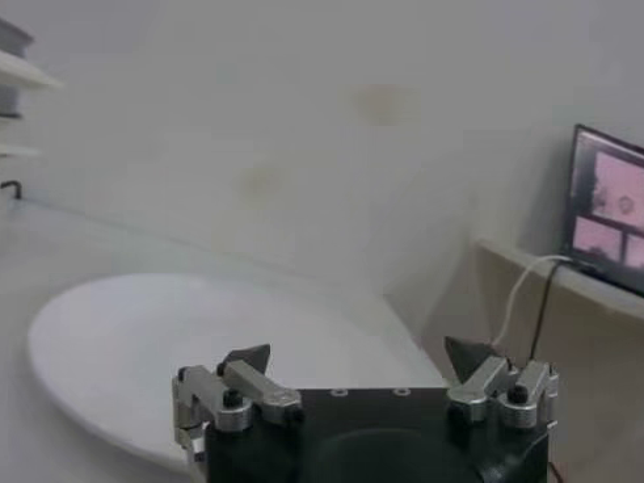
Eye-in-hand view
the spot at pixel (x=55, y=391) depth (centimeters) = 24.7
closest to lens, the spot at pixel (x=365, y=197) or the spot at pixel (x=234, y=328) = spot at pixel (x=234, y=328)
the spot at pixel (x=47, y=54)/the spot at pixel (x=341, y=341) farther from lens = spot at pixel (x=47, y=54)
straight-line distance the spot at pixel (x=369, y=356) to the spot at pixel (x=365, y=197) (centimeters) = 36.1
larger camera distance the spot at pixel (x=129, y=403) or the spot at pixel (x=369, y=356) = spot at pixel (x=369, y=356)
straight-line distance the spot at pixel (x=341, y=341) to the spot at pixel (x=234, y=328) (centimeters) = 11.8
